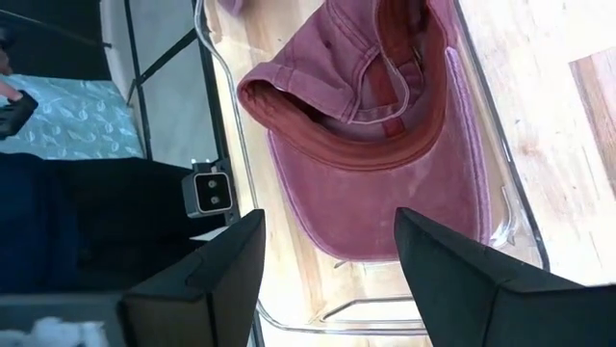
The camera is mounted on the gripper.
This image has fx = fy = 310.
1. Does the spot at (x=317, y=217) or the spot at (x=482, y=225) sit farther from the camera?
The spot at (x=317, y=217)
2. Does the spot at (x=213, y=30) or the spot at (x=526, y=224) sit farther from the camera?
The spot at (x=213, y=30)
3. Give me the direct distance from the spot at (x=317, y=217) to the spot at (x=601, y=113).
7.4 inches
4. what depth is the spot at (x=601, y=113) at
7.3 inches
5. Estimate the distance from the camera to the spot at (x=599, y=176).
7.3 inches
